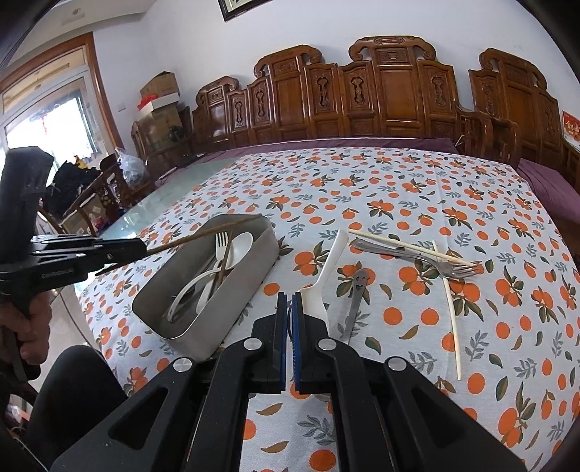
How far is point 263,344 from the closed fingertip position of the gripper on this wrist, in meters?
0.052

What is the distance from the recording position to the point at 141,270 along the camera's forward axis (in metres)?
0.386

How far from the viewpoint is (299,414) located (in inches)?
6.01

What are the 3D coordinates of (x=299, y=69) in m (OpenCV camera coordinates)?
(0.072, -1.138, 1.125)

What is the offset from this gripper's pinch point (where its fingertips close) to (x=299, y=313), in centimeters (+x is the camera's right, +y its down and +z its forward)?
(0.4, -0.4, -2.8)

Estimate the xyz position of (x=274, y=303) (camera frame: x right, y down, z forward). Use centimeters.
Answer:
(-1.7, 6.9, 25.9)

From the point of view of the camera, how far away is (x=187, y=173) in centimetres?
93.6

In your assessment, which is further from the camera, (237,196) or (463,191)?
(237,196)

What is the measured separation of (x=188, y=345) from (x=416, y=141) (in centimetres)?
123.9

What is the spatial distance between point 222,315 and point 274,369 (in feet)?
0.564

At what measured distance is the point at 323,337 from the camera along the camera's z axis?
0.087m

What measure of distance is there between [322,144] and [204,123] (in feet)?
4.146

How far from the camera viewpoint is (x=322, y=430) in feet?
0.447

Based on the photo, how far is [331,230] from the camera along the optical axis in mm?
343

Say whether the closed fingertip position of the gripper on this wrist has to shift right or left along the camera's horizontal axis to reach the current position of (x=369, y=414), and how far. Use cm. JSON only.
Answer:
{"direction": "right", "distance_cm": 2.2}

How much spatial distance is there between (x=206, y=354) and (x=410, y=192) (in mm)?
429

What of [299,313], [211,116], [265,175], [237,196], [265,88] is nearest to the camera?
[299,313]

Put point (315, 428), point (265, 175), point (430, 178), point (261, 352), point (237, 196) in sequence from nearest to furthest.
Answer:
1. point (261, 352)
2. point (315, 428)
3. point (430, 178)
4. point (237, 196)
5. point (265, 175)

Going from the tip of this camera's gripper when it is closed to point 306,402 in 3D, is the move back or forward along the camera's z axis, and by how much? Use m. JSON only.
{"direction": "forward", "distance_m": 0.032}

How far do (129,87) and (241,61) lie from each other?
1354mm

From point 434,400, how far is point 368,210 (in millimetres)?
345

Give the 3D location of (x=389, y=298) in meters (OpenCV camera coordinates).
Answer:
(0.111, 0.059, 0.224)

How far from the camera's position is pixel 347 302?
0.236 m

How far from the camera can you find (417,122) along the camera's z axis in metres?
0.949

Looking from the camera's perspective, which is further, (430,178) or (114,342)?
(430,178)

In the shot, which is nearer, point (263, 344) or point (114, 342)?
point (263, 344)

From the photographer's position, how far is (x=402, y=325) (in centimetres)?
19.4
